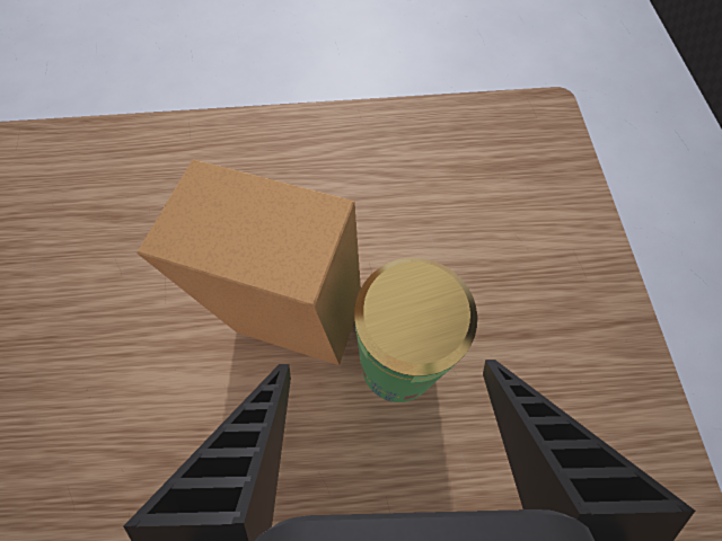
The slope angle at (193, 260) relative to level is 1°.
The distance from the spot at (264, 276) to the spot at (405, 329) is 6.3cm.
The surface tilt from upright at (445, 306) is 90°.
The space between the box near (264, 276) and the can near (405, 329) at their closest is 1.4cm.
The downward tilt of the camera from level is 67°.
